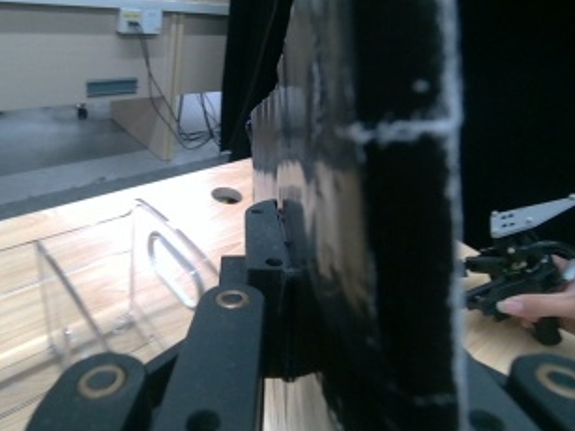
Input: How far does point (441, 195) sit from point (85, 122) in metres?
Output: About 2.40 m.
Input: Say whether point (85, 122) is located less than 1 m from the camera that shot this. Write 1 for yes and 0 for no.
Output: 0
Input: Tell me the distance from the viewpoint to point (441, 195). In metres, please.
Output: About 0.04 m.
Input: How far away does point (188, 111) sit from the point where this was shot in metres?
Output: About 2.09 m.
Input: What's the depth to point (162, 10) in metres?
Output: About 1.54 m.
